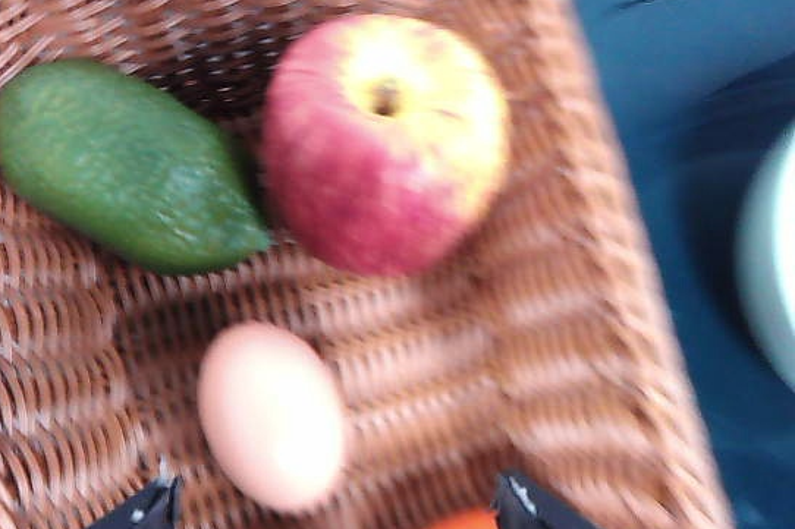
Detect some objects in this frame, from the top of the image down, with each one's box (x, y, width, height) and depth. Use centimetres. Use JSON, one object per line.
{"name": "red apple", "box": [263, 15, 246, 260], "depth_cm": 17.1}
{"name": "brown egg", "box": [198, 322, 147, 191], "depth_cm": 19.5}

